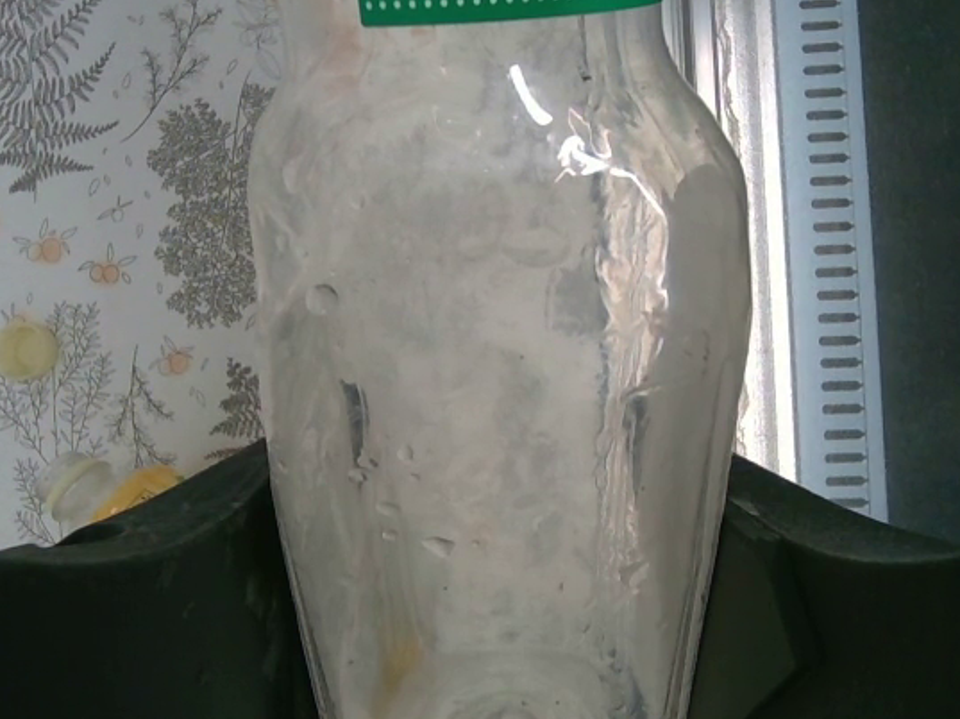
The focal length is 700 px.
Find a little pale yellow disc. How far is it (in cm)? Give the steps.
Position in the image: (25, 349)
Edge pixels: (24, 321), (24, 380)
Size in the image = 380 - 321 = 59 px
Physical size ≈ 3.2 cm
Distance from the camera = focal length × physical size / size in the image = 700 × 3.2 / 59 = 38.0 cm
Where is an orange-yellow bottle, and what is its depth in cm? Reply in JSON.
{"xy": [81, 489], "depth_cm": 36.6}
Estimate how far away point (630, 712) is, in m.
0.085
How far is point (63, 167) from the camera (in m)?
0.375
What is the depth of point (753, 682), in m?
0.073
